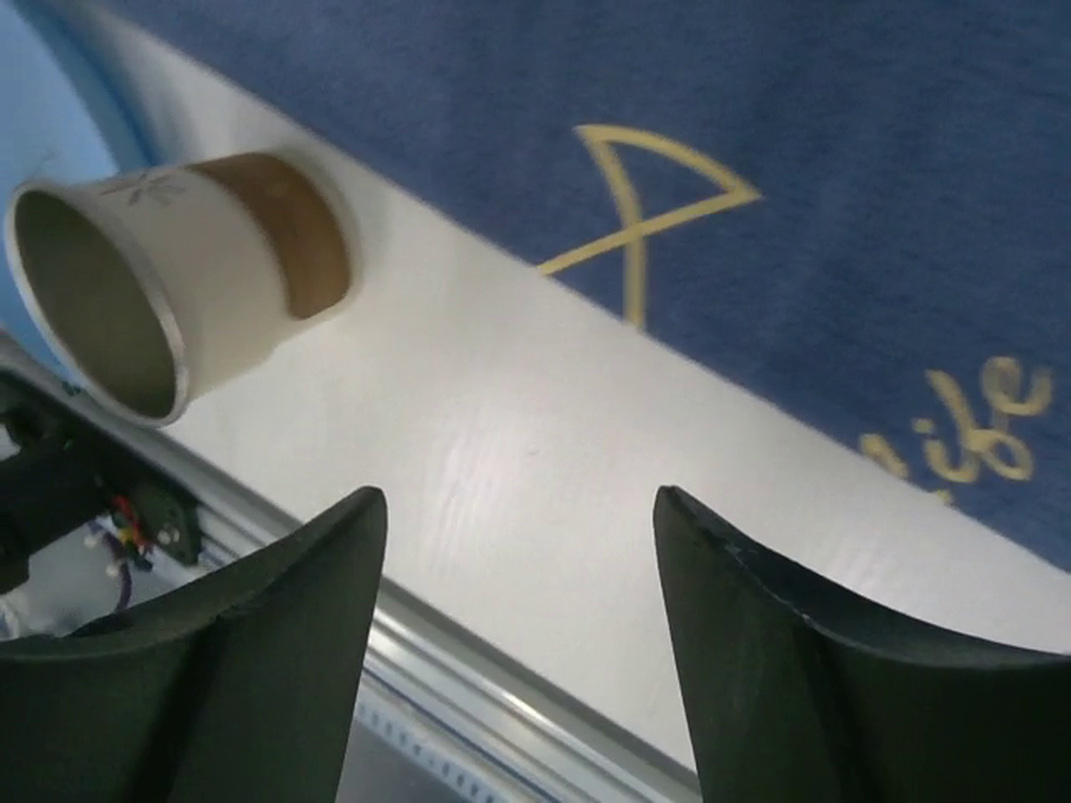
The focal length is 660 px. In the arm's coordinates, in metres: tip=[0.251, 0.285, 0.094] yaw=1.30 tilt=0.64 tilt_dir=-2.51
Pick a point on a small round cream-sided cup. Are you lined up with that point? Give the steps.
Small round cream-sided cup: pixel (164, 276)
Going straight down, the gripper lands at: (639, 376)
Offset right in the image ≈ -0.109 m
Offset up in the image ≈ 0.035 m
Image right, in the arm's axes = (cos(yaw), sin(yaw)) = (cos(1.30), sin(1.30)) = (0.267, 0.964)
Image up, in the arm's axes = (-sin(yaw), cos(yaw)) = (-0.964, 0.267)
Move = offset right · image right + offset up · image up = -0.109 · (0.267, 0.964) + 0.035 · (-0.964, 0.267) = (-0.063, -0.096) m
New position = tip + move = (0.251, 0.285) + (-0.063, -0.096) = (0.188, 0.189) m
Length of the move = √((-0.063)² + (-0.096)²) = 0.115 m
Lined up (within 0.02 m)? 0.115 ≥ 0.02, so no
